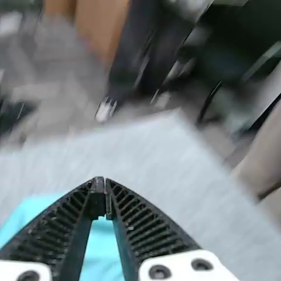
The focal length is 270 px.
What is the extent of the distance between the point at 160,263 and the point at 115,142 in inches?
15.31

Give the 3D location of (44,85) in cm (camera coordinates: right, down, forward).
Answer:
(-58.2, -33.4, 157.7)

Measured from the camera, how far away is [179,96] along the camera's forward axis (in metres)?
1.871

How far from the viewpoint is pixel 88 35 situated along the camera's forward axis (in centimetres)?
202.7

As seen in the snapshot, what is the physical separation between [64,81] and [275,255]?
1504mm

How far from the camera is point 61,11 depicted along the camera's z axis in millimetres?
2208

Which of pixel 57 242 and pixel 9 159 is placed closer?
pixel 57 242

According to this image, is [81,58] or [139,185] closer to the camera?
[139,185]

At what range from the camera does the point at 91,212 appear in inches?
4.54

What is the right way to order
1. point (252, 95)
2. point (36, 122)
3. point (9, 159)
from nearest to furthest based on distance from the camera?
point (9, 159) → point (36, 122) → point (252, 95)

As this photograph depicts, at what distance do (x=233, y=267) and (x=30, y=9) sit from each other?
2.335 metres

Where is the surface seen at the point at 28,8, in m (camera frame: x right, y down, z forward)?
(-0.904, -1.063, 2.075)

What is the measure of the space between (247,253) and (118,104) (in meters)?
1.312

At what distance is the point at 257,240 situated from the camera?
406 millimetres

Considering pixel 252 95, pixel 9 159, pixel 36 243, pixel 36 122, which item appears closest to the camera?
pixel 36 243

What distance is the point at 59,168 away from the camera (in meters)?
0.405

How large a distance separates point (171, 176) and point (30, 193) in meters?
0.220

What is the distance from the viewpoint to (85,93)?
5.256 feet

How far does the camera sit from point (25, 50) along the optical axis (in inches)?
68.92

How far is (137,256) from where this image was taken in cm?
8.3

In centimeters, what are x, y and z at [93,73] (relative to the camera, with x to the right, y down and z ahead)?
(-31.0, -43.8, 172.9)

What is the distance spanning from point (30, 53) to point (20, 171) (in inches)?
63.00

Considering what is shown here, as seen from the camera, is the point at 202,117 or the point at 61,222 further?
the point at 202,117
